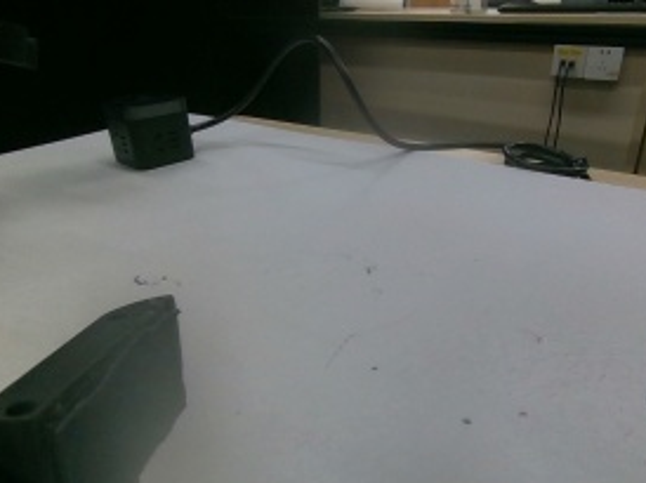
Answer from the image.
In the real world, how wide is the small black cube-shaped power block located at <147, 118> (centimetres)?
~6.7cm
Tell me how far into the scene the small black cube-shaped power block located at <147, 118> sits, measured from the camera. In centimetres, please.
~45.6cm
